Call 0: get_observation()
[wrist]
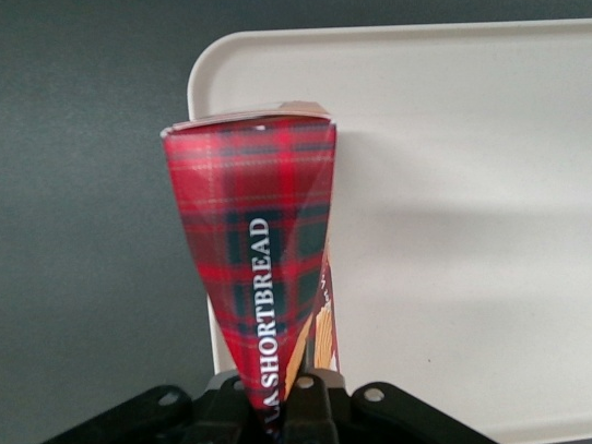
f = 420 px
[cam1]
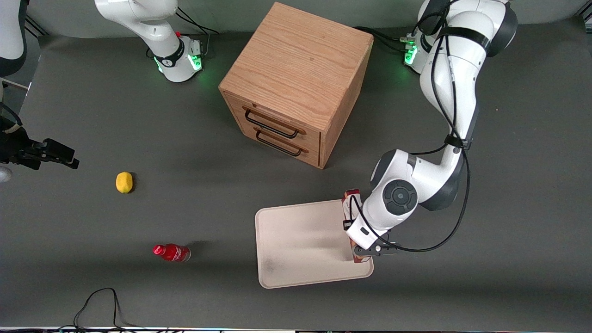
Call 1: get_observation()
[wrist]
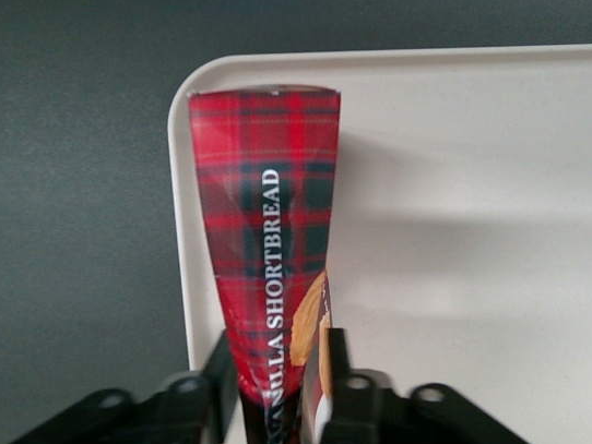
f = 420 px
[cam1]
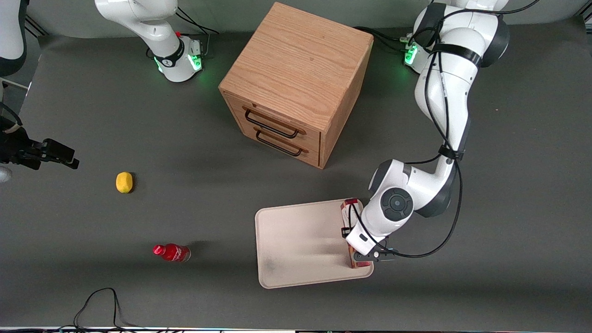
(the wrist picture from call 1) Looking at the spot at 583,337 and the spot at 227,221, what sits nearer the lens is the spot at 227,221.
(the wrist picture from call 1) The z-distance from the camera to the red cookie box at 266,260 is 4.5 in.
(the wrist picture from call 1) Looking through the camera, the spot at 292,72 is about 8.2 in away.
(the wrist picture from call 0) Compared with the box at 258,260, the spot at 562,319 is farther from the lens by 6.8 in.
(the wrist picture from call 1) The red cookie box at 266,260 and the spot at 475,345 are 6.4 in apart.
